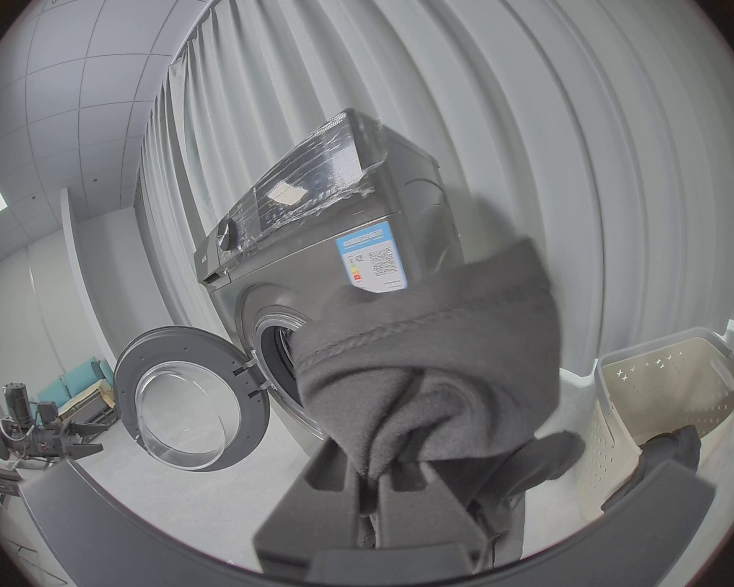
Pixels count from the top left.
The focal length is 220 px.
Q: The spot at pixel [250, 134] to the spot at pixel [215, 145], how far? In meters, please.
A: 0.344 meters
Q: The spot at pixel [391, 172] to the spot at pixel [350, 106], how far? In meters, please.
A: 0.657 meters
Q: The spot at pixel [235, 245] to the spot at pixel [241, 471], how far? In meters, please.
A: 0.974 meters
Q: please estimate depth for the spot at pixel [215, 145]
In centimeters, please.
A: 94.7 centimeters
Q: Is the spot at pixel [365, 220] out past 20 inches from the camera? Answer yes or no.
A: no
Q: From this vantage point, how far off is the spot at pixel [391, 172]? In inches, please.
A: 8.5 inches
